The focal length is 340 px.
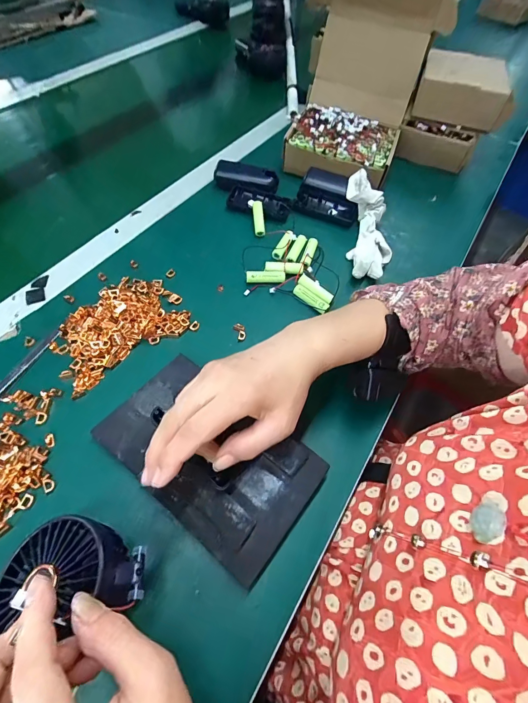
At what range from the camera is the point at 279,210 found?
1.688ft

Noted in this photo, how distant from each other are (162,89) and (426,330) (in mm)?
1573

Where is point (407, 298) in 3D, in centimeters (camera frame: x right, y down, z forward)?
(14.0, -5.1, 33.5)

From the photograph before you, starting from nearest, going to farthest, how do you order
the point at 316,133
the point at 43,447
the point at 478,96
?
the point at 43,447 → the point at 316,133 → the point at 478,96

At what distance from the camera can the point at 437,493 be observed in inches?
10.04

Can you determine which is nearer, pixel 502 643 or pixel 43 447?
pixel 502 643

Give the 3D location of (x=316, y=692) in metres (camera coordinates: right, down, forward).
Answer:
(0.045, 0.288, 0.290)

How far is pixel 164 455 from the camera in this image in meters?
0.229

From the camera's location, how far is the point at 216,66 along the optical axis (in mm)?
1118

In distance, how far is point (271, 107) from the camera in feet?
3.095

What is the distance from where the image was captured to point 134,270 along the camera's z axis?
44.8 cm

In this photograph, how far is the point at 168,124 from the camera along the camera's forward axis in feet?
4.941

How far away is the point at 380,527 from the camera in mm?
276

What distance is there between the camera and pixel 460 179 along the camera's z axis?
0.606 m

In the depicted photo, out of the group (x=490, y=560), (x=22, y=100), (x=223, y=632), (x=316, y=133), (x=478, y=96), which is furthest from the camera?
(x=22, y=100)

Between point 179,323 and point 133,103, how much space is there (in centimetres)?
158.4

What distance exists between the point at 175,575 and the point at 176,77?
1585 mm

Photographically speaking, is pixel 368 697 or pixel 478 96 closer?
pixel 368 697

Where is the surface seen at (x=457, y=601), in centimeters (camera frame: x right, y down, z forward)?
(11.3, 14.6, 20.1)

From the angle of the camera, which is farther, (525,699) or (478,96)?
(478,96)

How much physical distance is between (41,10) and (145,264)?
1077 mm

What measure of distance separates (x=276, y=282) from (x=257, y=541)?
0.972 ft

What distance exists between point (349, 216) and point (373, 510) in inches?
15.69
